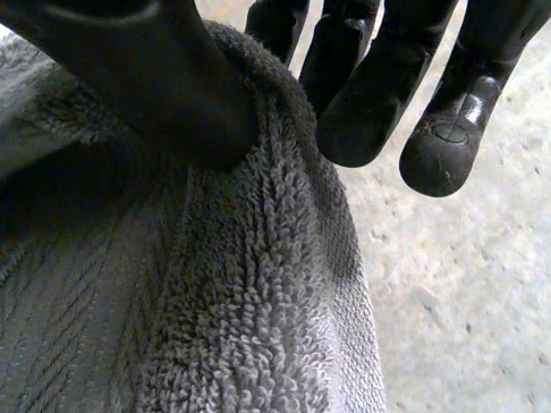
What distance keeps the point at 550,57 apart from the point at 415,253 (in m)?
0.435

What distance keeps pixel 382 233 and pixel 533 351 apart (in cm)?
28.6

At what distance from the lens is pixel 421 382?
66.2 cm

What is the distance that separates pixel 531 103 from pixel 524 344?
0.400 metres

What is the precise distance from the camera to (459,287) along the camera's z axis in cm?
69.0

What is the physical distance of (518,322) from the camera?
672mm

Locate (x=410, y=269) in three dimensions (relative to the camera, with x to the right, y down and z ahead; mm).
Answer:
(211, 98, 691)

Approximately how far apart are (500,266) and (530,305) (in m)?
0.073

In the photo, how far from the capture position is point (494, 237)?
0.702 m

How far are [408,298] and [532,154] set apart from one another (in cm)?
32.3

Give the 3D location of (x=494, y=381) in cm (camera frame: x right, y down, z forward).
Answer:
(32.9, 26.3, 65.7)

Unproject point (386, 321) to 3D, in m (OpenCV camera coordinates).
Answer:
(0.169, 0.176, 0.678)

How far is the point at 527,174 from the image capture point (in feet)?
2.362

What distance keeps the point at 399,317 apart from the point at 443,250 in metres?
0.129

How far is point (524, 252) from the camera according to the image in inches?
27.31

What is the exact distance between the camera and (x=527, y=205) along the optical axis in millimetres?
709

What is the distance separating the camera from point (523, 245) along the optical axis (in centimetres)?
69.6

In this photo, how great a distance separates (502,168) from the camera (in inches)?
28.58
